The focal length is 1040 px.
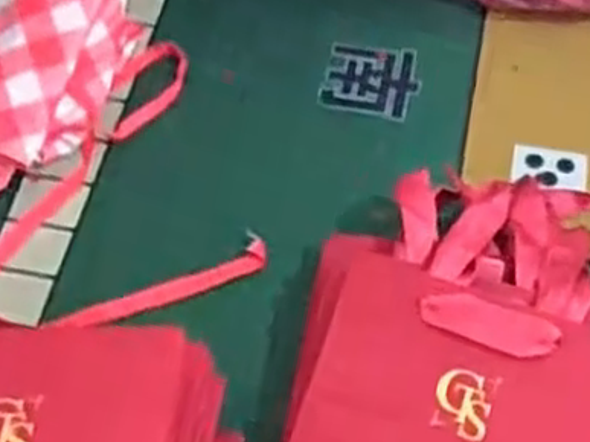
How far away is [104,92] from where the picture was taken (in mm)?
602

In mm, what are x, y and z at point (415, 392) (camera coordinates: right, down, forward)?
(55, 79, 469)

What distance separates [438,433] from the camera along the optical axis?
1.525 ft

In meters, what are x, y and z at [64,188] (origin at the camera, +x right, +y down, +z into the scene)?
(-0.124, -0.017, 0.586)

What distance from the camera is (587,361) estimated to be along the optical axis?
0.46 meters

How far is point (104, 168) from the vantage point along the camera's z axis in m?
0.60

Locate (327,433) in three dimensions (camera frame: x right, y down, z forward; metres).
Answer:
(0.015, 0.096, 0.467)

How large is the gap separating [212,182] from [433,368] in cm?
19.6

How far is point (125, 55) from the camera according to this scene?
0.63 meters

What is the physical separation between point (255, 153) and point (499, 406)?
8.93 inches

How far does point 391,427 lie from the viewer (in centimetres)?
46.7

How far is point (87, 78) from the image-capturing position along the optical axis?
0.59 meters

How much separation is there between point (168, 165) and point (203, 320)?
110 mm

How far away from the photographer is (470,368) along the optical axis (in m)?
0.47

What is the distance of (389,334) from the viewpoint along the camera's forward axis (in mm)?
475
